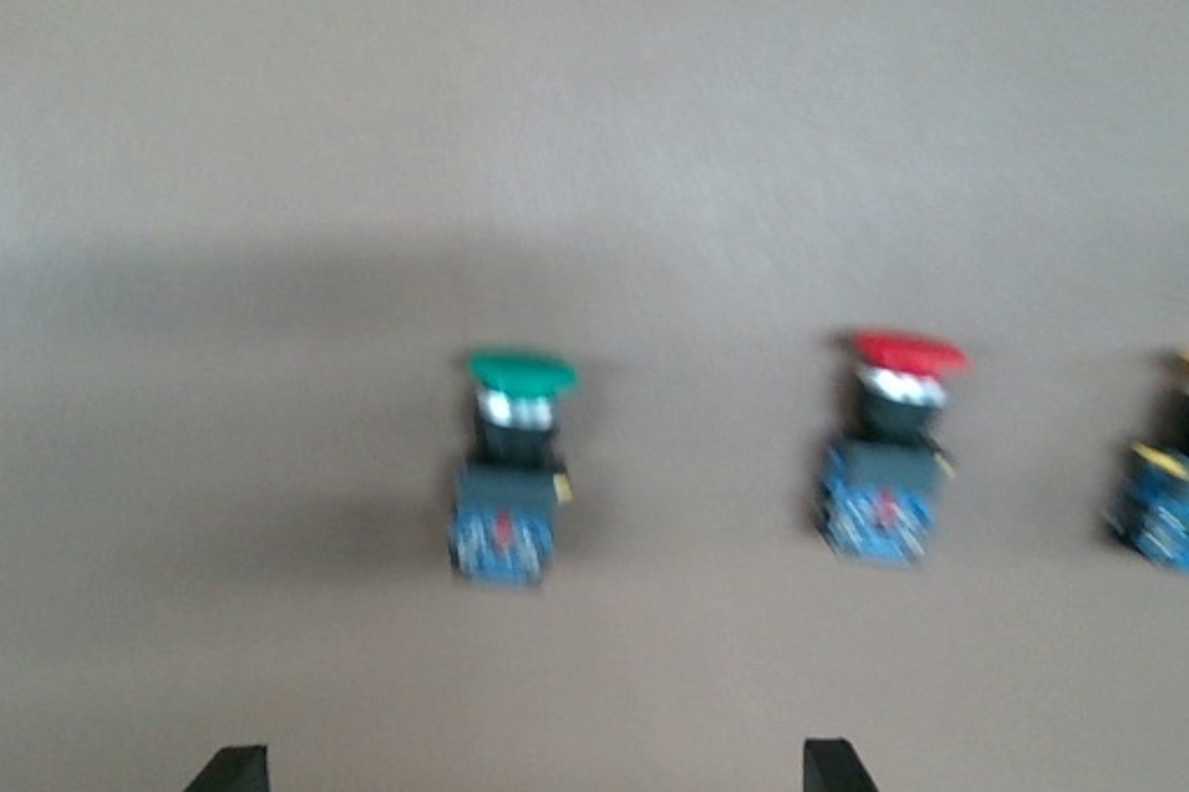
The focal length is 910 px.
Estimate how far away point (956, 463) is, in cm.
34.0
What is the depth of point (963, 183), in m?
0.317
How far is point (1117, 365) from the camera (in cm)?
33.3
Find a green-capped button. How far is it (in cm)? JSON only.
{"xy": [515, 372], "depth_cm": 30.5}
